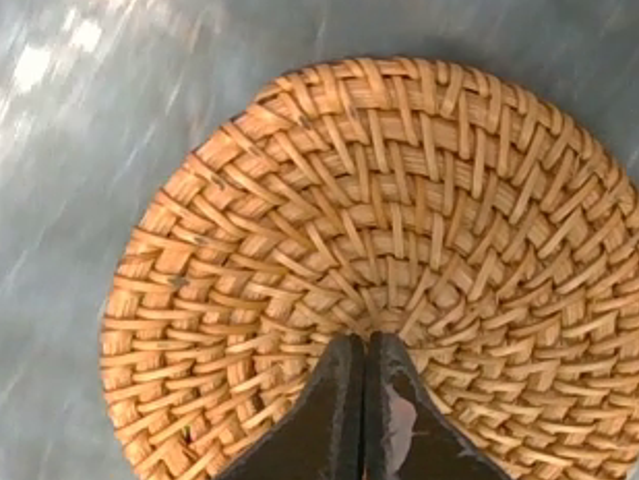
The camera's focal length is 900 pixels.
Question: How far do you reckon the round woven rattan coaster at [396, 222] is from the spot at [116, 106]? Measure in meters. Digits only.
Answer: 0.05

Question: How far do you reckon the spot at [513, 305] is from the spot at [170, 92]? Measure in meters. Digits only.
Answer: 0.07

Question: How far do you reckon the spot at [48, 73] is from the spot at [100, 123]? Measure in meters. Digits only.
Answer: 0.01

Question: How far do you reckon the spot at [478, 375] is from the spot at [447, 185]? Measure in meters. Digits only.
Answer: 0.03

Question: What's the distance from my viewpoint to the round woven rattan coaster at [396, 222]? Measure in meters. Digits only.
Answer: 0.14

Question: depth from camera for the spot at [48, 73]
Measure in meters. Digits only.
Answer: 0.14

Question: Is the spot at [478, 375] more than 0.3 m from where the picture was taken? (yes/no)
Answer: No

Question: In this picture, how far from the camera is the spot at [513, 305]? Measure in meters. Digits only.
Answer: 0.14

